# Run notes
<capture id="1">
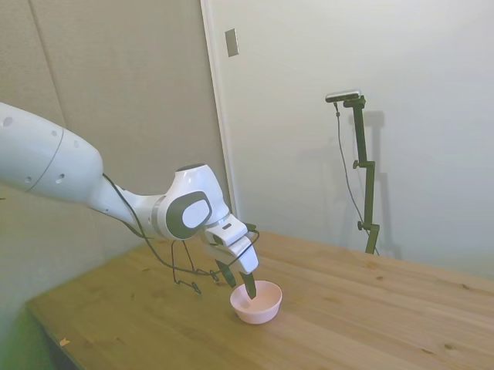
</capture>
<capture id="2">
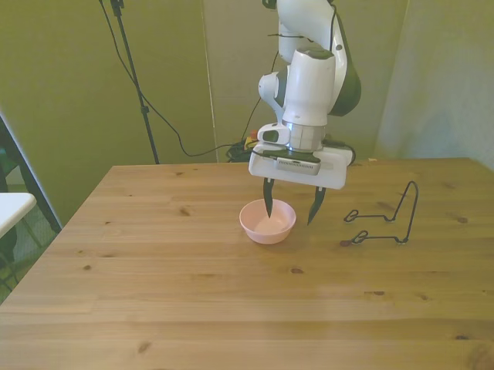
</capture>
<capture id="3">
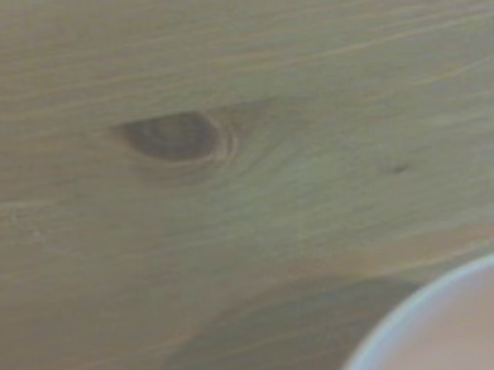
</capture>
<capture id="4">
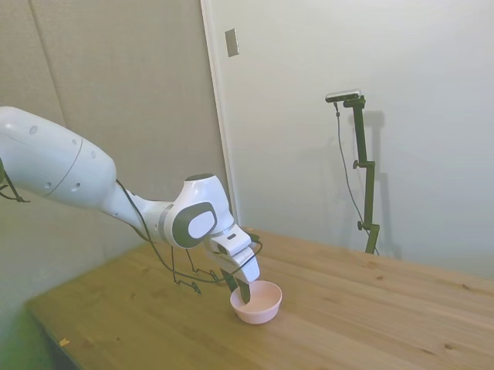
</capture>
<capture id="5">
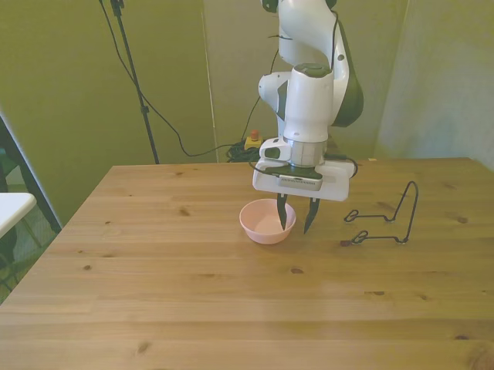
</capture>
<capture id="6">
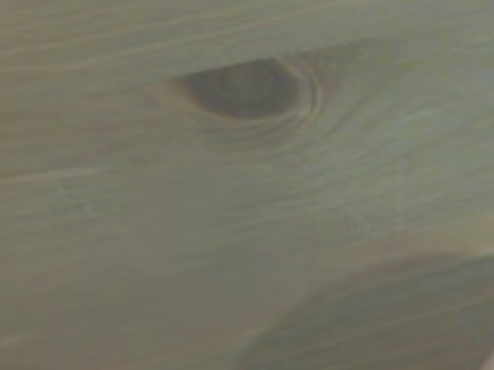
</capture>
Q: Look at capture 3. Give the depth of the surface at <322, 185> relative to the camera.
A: 216 millimeters
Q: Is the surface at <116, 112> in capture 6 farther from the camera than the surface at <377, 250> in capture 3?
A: No
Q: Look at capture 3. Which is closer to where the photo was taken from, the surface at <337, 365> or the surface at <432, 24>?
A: The surface at <337, 365>
